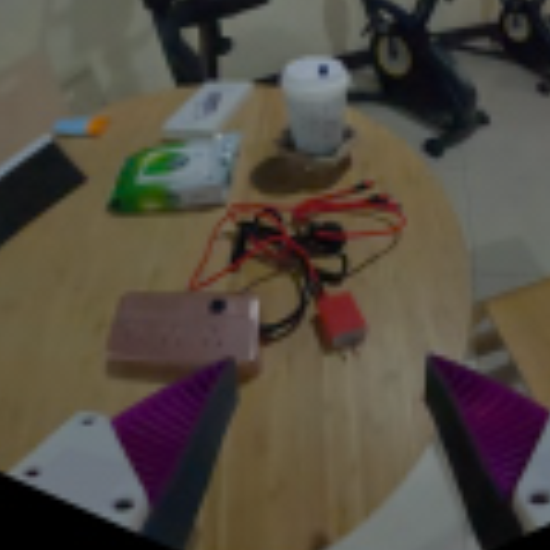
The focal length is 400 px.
### So which is further, the spot at x=284, y=25 or the spot at x=335, y=242?
The spot at x=284, y=25.

### Compute the depth of the spot at x=279, y=519 in camera coordinates. [m]
About 0.301 m.

### What's the camera depth reading for the spot at x=311, y=182, in m?
About 0.561 m.

### Tell me the distance from the viewpoint to the spot at x=34, y=80. [m]
About 1.199 m.

### If I drew a straight line from the spot at x=279, y=519 to the spot at x=284, y=25, how long would it be, in m?
About 2.494 m.

### Does the camera see the spot at x=210, y=117 from a shorter distance than the spot at x=533, y=90? Return a boolean.
True

### distance the spot at x=210, y=117 and the spot at x=34, y=80
[m]
About 1.068 m.

